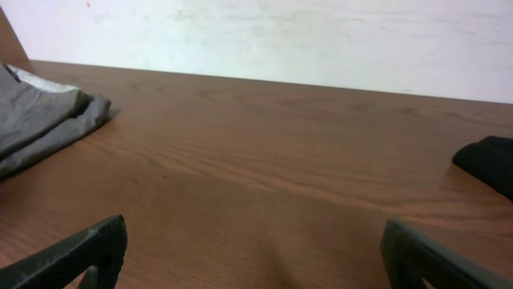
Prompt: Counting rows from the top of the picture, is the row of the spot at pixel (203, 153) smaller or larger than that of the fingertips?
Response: smaller

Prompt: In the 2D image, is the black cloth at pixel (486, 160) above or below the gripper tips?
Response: above

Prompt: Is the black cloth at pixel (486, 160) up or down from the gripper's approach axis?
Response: down

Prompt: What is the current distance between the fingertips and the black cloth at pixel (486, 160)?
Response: approx. 15.0 in

